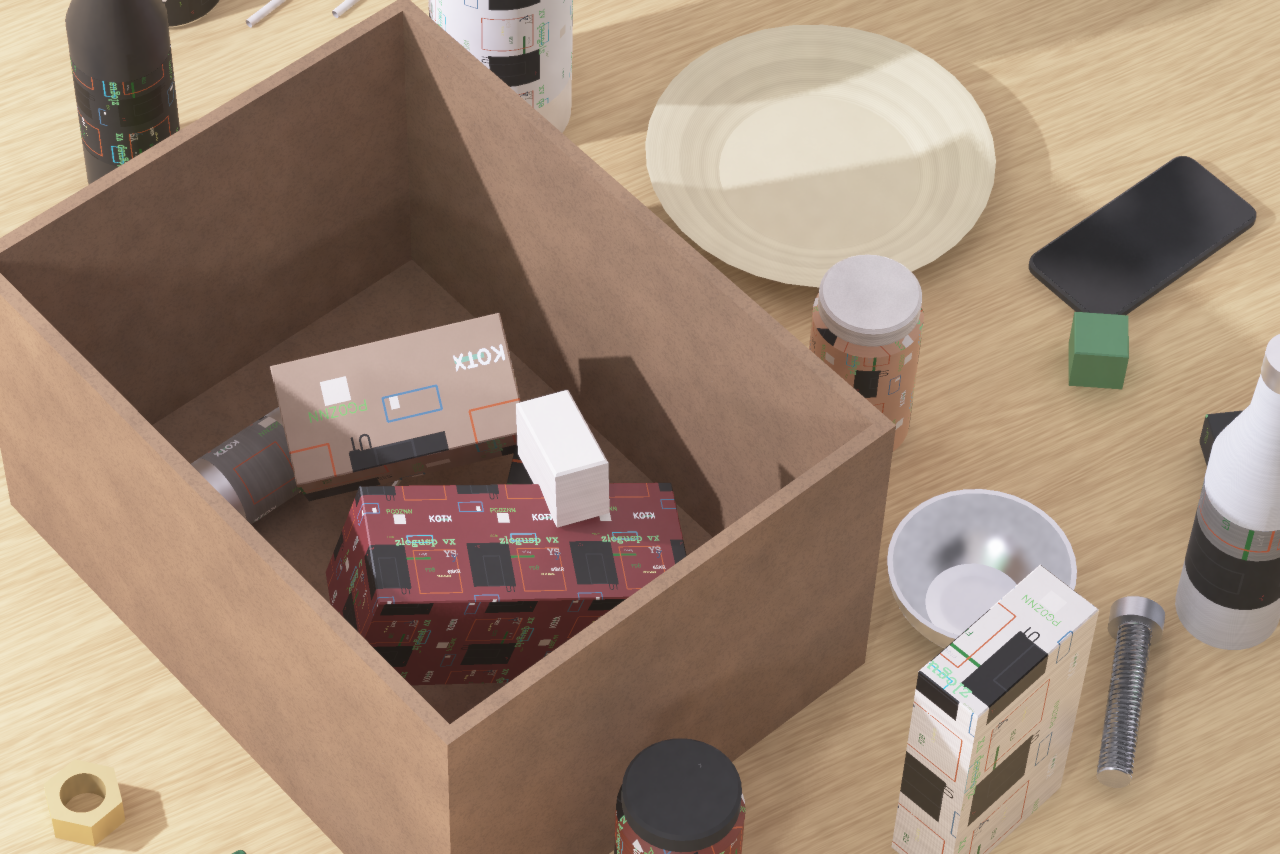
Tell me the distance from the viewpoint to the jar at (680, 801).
1.9 m.
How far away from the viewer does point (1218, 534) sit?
2.0 m.
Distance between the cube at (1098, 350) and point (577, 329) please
0.3 m.
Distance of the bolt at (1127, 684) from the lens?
2.0 m.
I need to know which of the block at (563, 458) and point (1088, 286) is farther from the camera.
Point (1088, 286).
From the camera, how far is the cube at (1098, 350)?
2.2 m.
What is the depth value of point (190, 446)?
2.2 m.
